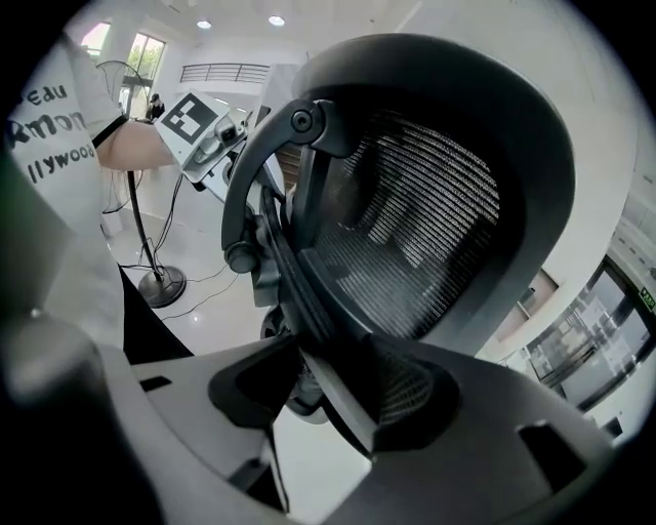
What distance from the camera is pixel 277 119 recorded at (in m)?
0.104

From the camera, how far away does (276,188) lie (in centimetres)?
20.3

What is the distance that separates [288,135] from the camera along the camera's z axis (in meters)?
0.112

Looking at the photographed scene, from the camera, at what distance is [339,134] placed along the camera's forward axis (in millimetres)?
116
